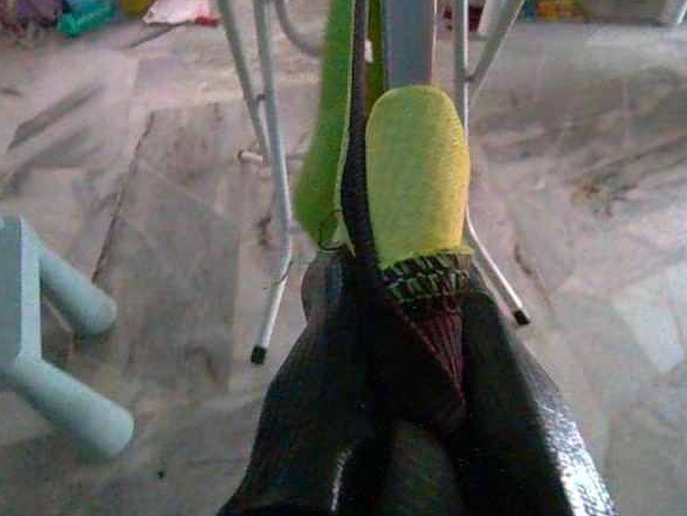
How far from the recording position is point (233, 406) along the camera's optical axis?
851 millimetres

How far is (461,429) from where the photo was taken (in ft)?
0.198

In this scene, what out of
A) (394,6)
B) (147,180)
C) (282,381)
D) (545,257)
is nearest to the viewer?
(282,381)

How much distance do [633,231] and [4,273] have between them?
1212 mm

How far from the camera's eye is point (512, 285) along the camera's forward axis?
98.4cm

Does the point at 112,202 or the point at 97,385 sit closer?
the point at 97,385

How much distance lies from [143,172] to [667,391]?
1269mm

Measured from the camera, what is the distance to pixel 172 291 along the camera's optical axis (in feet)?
3.314

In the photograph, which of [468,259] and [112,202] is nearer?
[468,259]

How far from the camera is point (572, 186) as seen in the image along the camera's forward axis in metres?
1.167

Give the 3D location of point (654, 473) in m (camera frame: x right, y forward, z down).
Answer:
(0.495, 0.753, 0.343)

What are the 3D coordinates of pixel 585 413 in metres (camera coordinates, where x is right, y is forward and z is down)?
(0.417, 0.814, 0.267)

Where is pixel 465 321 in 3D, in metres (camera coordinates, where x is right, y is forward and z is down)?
(0.017, 0.066, 0.009)

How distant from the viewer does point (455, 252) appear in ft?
0.224

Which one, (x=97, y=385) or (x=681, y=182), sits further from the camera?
(x=681, y=182)

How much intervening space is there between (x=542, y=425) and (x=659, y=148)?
1.492 m

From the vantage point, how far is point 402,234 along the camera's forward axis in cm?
6.9

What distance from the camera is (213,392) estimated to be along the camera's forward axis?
0.868 m

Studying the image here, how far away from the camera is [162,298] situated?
100.0cm

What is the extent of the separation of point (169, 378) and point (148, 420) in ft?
0.261

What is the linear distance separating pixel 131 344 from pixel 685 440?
0.996 meters

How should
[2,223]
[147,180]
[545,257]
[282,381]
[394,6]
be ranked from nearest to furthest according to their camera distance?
[282,381] < [394,6] < [2,223] < [545,257] < [147,180]

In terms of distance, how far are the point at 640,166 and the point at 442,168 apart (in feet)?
4.531
